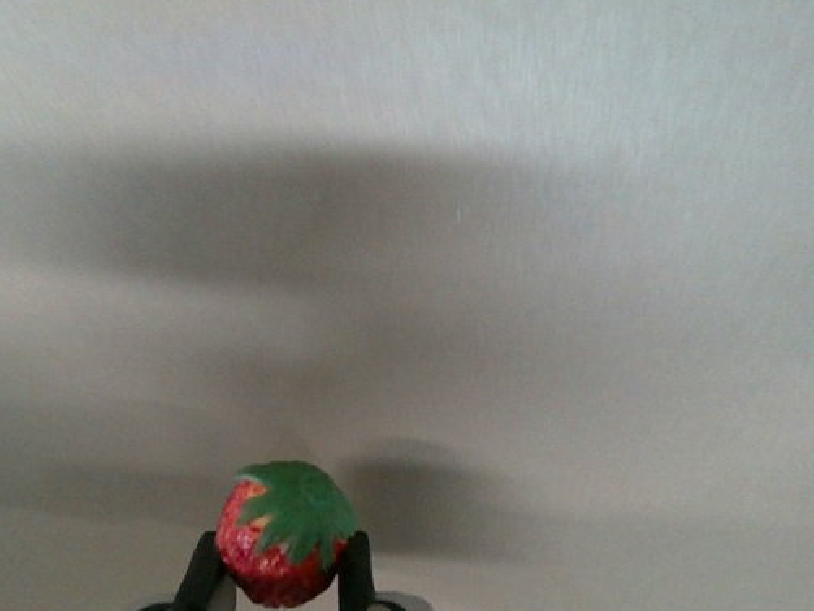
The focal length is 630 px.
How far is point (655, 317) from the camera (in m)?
0.155
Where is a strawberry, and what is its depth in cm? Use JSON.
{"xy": [285, 533], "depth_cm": 14.0}
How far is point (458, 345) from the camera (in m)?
0.164
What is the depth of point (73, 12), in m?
0.152
